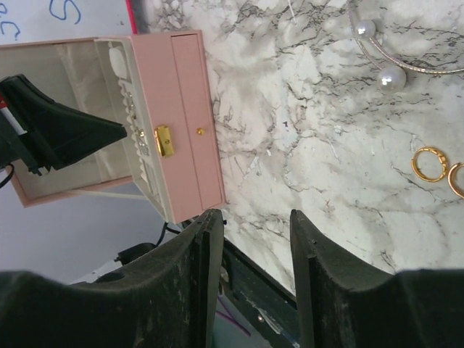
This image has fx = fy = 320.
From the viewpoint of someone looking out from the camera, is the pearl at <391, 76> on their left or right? right
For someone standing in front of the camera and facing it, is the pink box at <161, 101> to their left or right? right
